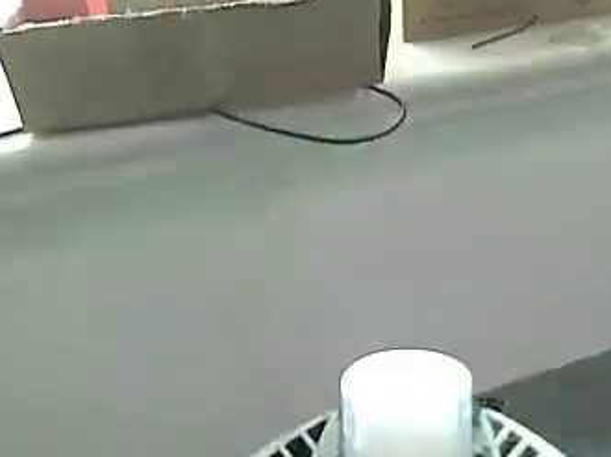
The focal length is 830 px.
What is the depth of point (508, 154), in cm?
57.3
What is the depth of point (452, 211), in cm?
57.6
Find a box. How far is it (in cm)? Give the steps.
Position in the image: (237, 32)
Opposite edges: (5, 67), (389, 10)
Span in pixels = sqrt((389 - 5)**2 + (67 - 10)**2) = 388 px
Actual span ~ 18.5 cm
Distance from the camera = focal length * actual span / span in pixels = 830 * 18.5 / 388 = 39.6 cm
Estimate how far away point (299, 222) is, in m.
0.532
